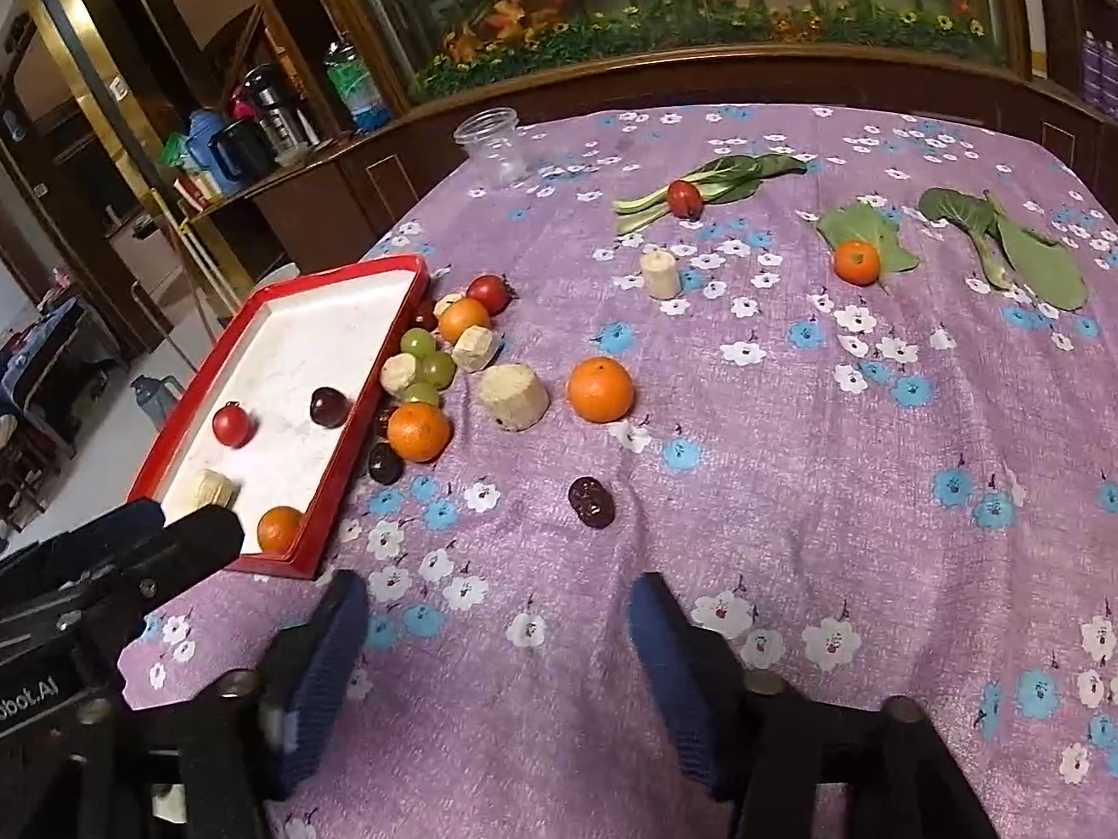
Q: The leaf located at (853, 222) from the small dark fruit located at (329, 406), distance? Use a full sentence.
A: A string stretched from the leaf located at (853, 222) to the small dark fruit located at (329, 406) would measure 422 millimeters.
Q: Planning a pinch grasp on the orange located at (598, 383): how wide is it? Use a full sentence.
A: The physical width of the orange located at (598, 383) comes out to 35 millimeters.
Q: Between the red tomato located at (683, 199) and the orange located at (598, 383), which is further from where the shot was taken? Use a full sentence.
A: When the orange located at (598, 383) and the red tomato located at (683, 199) are compared by camera distance, the farther is the red tomato.
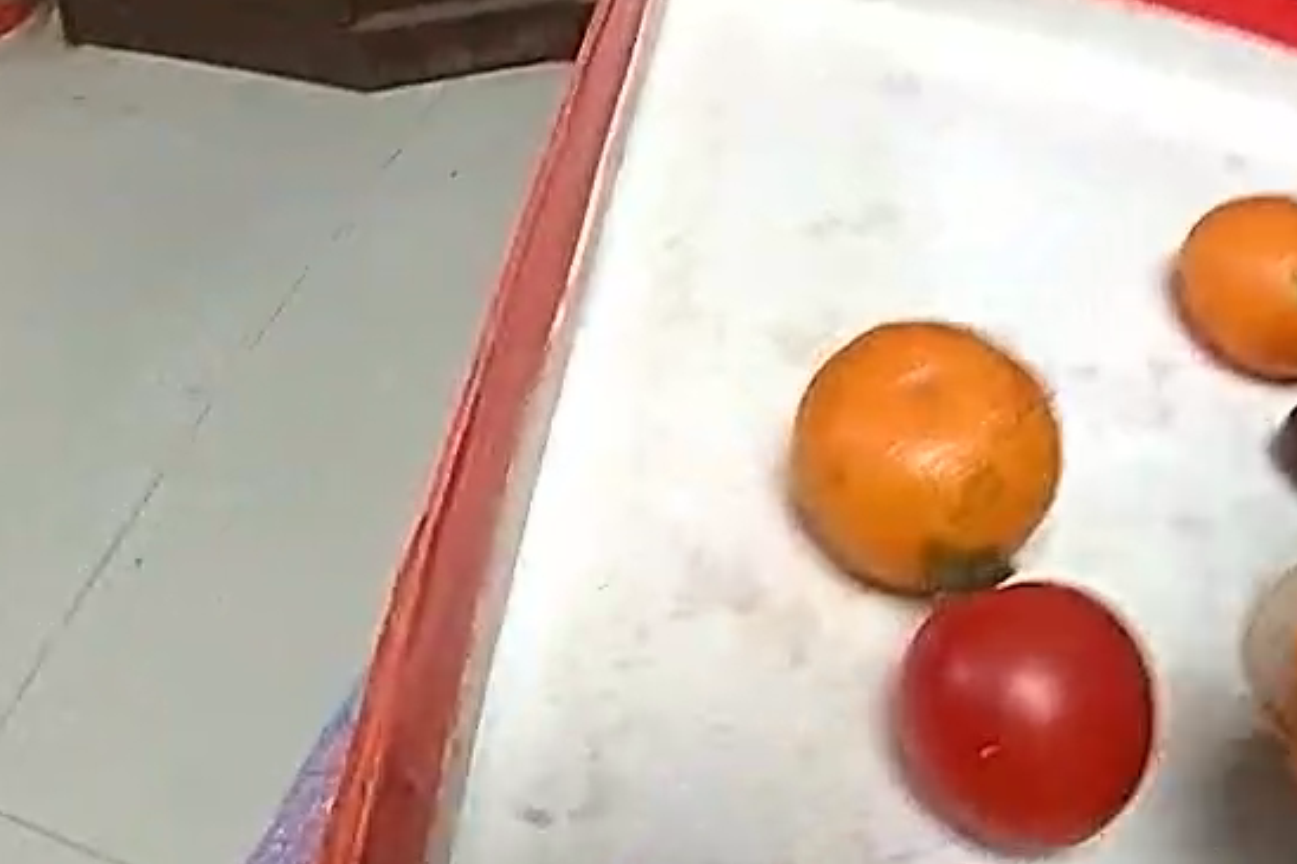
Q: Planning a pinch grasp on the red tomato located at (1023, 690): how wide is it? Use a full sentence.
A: The physical width of the red tomato located at (1023, 690) comes out to 32 millimeters.
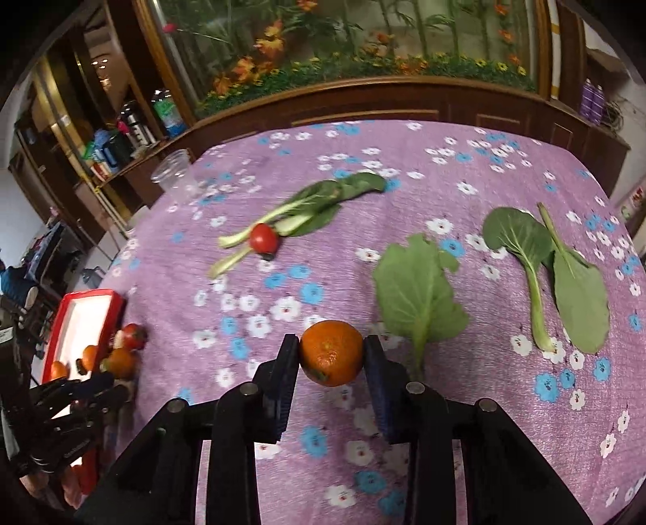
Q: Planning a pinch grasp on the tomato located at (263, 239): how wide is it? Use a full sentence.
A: The physical width of the tomato located at (263, 239) comes out to 30 millimeters.
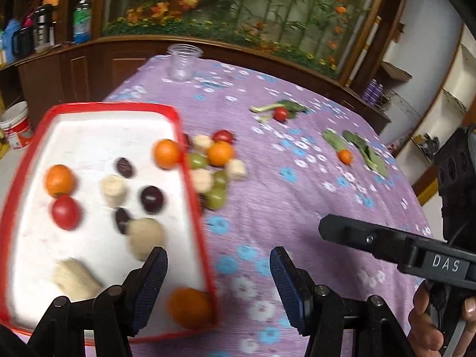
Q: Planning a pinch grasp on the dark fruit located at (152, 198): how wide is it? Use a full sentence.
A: The physical width of the dark fruit located at (152, 198) comes out to 23 millimeters.
